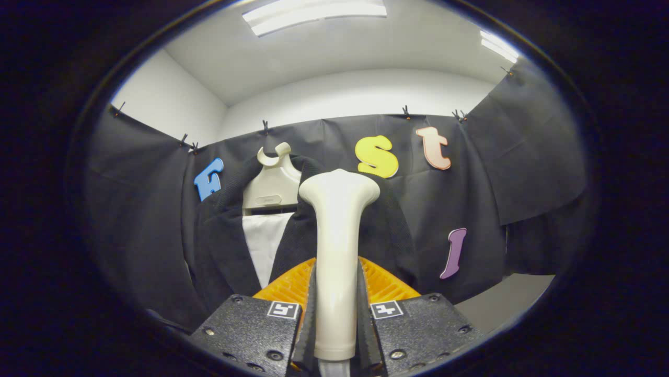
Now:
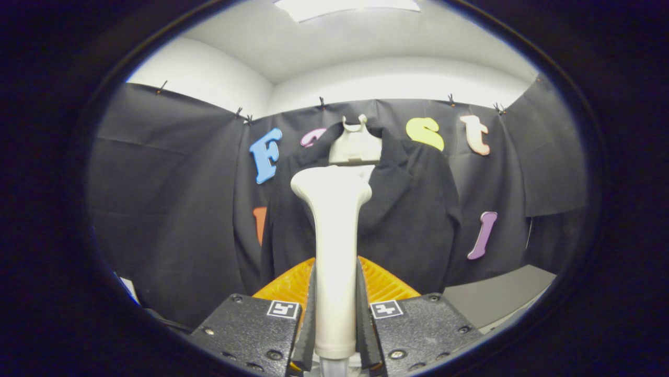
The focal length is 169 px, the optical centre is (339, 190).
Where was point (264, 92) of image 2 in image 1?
[216, 116]
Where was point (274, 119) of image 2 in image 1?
[217, 147]
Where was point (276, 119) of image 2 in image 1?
[219, 147]
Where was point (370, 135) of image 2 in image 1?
[293, 168]
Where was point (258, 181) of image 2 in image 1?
hidden
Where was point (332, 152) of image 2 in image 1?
[246, 196]
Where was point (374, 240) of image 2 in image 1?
hidden
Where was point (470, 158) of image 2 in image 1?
[428, 175]
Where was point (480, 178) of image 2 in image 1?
[442, 195]
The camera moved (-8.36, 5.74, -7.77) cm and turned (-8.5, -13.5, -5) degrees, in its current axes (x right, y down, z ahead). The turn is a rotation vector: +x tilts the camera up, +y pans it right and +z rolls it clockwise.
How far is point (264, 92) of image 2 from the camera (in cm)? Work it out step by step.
Match in image 1: (216, 116)
Lens distortion: too large to triangulate
Depth by eye ~ 161.6 cm
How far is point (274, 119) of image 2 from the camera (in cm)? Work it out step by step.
Match in image 1: (217, 147)
Lens distortion: too large to triangulate
Depth by eye ~ 99.9 cm
